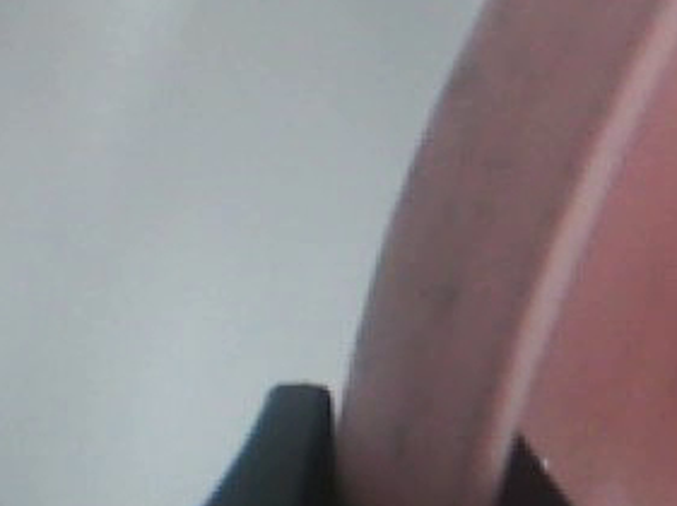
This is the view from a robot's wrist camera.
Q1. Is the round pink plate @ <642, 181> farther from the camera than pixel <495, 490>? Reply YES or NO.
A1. YES.

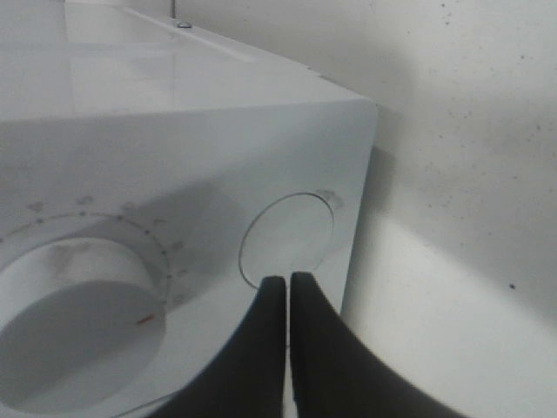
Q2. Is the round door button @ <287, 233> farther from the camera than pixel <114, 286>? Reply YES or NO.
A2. YES.

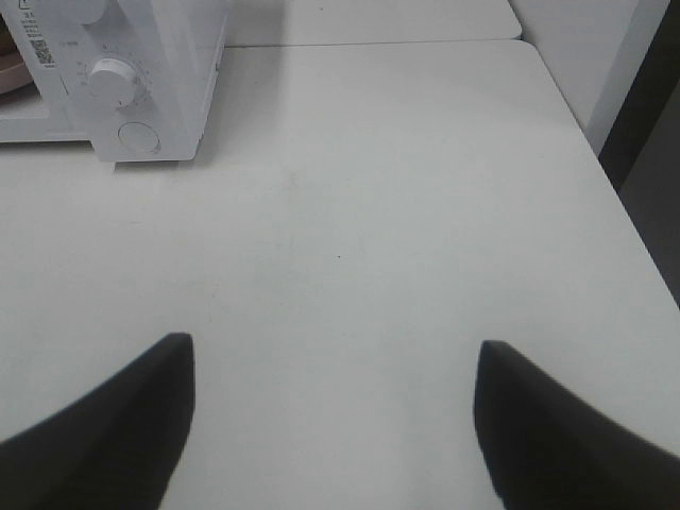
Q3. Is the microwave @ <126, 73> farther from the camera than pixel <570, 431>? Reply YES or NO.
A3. YES.

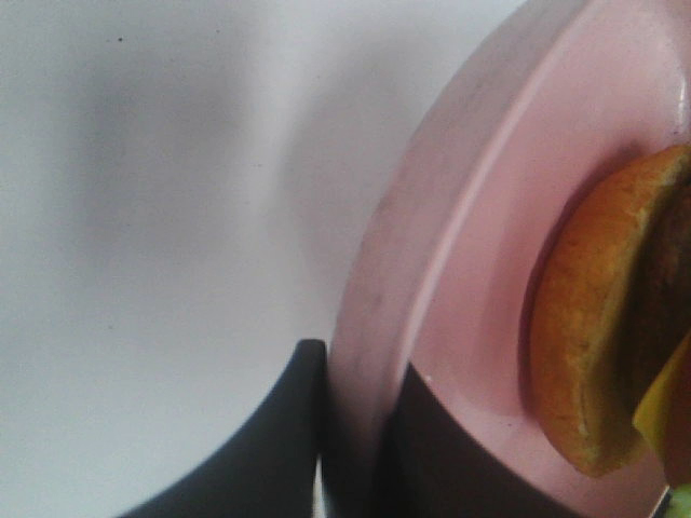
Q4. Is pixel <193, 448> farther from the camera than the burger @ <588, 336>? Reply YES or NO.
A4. YES.

